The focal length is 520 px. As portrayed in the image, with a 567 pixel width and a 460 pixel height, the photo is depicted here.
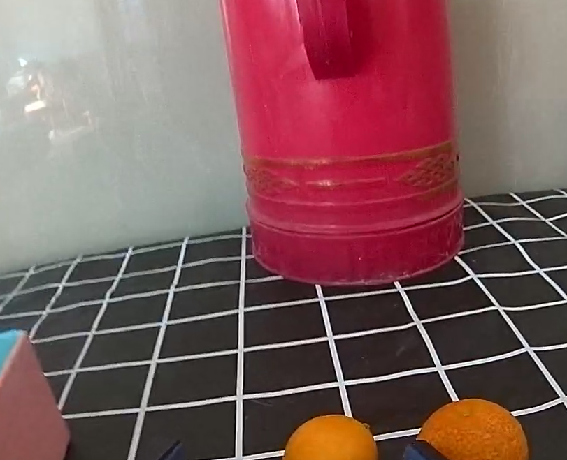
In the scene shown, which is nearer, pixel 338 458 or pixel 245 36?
pixel 338 458

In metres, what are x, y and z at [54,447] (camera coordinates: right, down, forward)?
(-0.095, 0.086, 0.186)

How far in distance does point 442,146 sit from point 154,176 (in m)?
0.236

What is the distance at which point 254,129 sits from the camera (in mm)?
310

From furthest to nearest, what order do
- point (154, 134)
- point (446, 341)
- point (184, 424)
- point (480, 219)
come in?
point (154, 134)
point (480, 219)
point (446, 341)
point (184, 424)

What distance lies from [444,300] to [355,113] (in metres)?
0.112

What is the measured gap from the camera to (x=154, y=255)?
1.275 feet

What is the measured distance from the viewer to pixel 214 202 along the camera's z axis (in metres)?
0.433

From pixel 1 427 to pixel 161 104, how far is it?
1.008ft

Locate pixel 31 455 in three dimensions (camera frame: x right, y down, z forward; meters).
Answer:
(-0.094, 0.079, 0.163)

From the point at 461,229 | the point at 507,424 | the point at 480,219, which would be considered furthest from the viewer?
the point at 480,219

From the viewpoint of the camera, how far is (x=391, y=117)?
10.91 inches

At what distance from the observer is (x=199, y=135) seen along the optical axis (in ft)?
1.365

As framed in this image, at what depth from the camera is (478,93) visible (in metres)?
0.416

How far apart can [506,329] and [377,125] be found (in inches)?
4.98

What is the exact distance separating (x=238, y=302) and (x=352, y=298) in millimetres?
67

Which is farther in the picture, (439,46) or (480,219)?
(480,219)

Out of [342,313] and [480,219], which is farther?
[480,219]

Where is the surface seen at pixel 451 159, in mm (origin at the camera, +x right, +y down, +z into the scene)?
(102, -46, 310)

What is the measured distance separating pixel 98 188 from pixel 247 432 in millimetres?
289

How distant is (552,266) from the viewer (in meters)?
0.294

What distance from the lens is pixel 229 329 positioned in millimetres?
277

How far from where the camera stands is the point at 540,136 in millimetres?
428
